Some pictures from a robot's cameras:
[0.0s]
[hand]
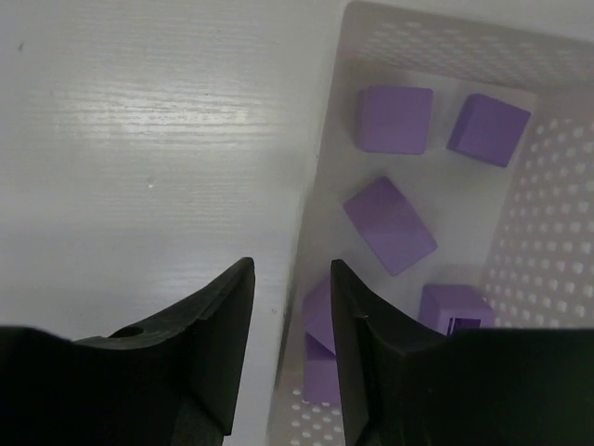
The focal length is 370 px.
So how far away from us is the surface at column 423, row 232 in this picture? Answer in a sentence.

The depth is 0.194 m.

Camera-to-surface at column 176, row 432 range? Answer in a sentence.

The camera is 0.070 m from the surface at column 176, row 432.

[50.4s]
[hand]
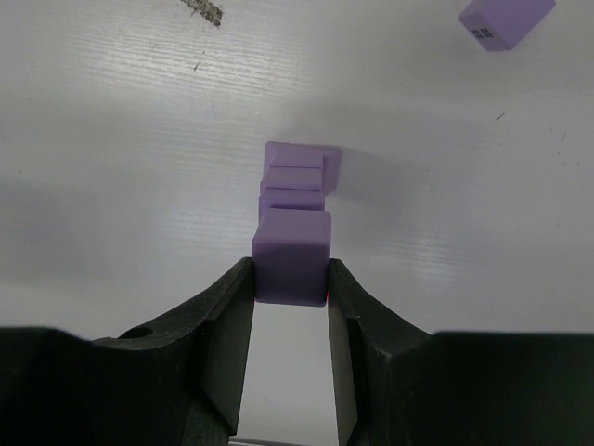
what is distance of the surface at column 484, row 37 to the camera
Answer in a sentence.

It's about 0.211 m away.

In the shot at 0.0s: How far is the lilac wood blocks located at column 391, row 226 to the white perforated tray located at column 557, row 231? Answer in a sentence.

It comes to 0.078 m.

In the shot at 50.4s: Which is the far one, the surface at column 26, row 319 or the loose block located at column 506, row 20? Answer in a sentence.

I think the surface at column 26, row 319.

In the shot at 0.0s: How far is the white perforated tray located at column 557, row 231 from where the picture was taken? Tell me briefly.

Roughly 0.173 m.

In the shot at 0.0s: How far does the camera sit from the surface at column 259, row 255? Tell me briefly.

Roughly 0.222 m from the viewpoint.

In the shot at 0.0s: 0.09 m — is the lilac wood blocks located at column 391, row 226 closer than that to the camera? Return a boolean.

false

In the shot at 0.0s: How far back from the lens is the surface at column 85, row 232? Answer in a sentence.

Its depth is about 0.218 m.

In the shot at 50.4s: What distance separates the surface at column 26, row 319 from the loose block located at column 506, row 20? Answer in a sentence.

My estimate is 0.425 m.

